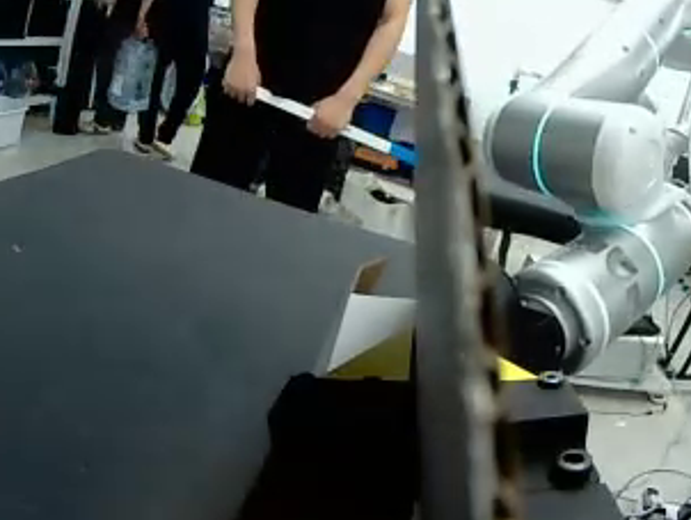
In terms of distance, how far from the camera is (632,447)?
148.8 cm

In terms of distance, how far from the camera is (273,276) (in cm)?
53.3

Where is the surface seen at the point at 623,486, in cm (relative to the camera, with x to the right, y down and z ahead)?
(85.3, 81.1, 129.0)

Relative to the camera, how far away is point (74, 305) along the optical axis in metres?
0.372

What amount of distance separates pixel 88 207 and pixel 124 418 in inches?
13.24

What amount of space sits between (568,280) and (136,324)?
1.147ft

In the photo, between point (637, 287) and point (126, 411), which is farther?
point (637, 287)

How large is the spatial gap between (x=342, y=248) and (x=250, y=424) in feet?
1.182

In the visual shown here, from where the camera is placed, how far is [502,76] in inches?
170.42

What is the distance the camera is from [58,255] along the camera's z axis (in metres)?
0.424

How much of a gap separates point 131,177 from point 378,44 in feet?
2.083

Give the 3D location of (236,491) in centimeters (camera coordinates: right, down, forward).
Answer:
(-7.1, 14.4, 27.0)

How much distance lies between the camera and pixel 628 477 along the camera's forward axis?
133.7cm

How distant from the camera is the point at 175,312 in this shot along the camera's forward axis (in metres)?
0.418

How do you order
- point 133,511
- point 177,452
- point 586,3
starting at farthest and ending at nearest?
1. point 586,3
2. point 177,452
3. point 133,511

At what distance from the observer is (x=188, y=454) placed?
28.4 centimetres

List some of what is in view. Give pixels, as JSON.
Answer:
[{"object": "panel", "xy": [451, 310]}]

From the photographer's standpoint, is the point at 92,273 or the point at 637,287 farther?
the point at 92,273
